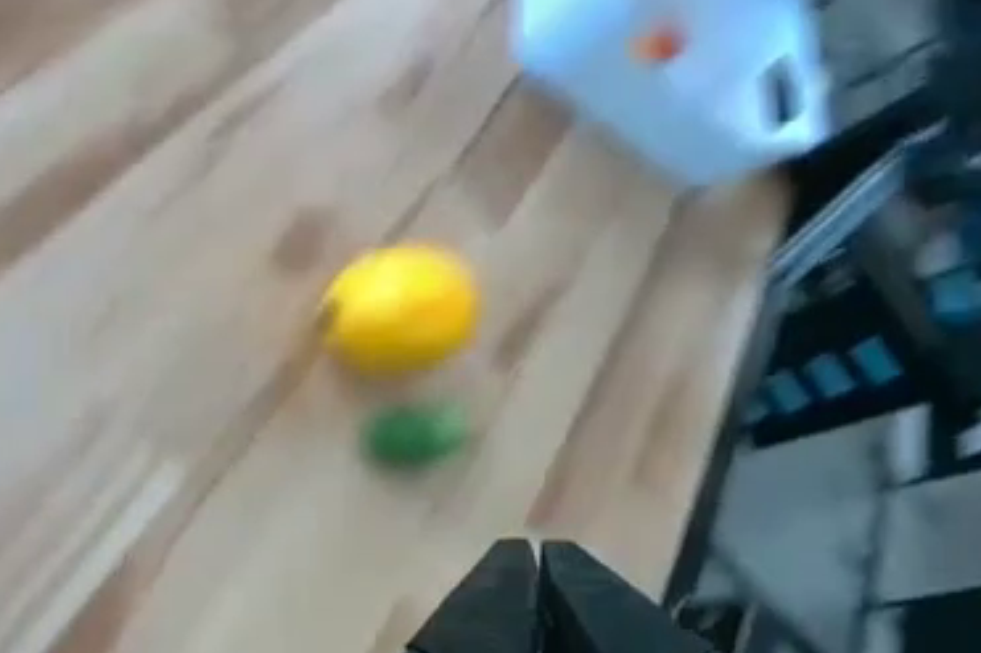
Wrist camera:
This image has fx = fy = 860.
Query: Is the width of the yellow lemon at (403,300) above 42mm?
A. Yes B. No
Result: A
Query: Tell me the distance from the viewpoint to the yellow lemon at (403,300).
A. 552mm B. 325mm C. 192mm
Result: B
